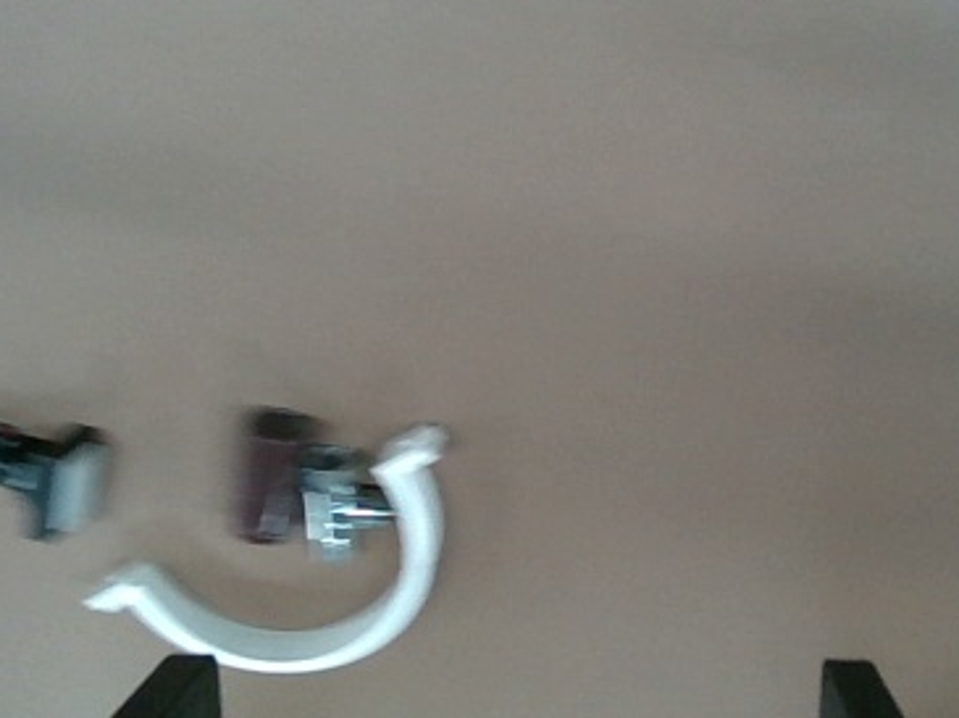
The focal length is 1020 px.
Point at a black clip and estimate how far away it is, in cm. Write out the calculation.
Position in the image: (32, 469)
Edge pixels: (27, 537), (33, 432)
Apparent size = √((33 - 27)² + (537 - 432)²) = 105 px
Actual size ≈ 5.0 cm
Depth = focal length × actual size / apparent size = 1020 × 5.0 / 105 = 48.6 cm
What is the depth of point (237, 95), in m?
0.430
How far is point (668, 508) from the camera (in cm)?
51.2
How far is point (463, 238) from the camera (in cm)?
45.5
